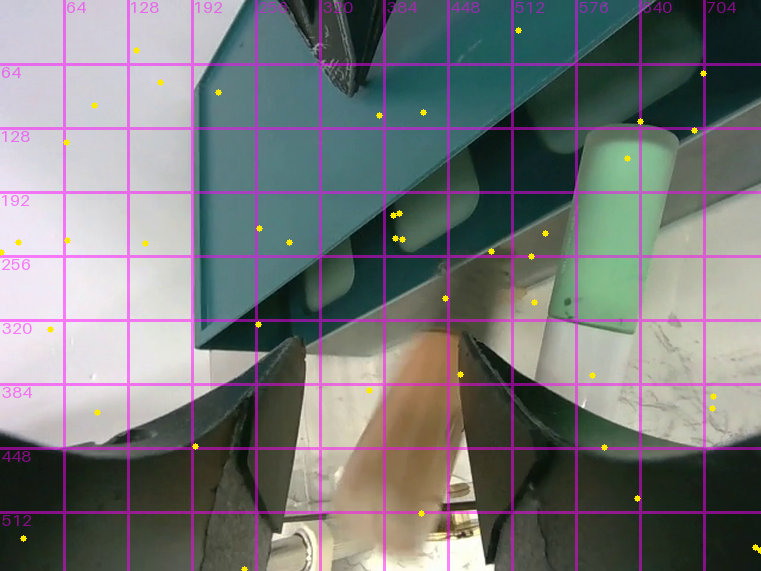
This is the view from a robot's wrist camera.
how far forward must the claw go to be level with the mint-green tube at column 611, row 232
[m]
0.038

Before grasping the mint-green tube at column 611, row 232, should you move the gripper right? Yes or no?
yes

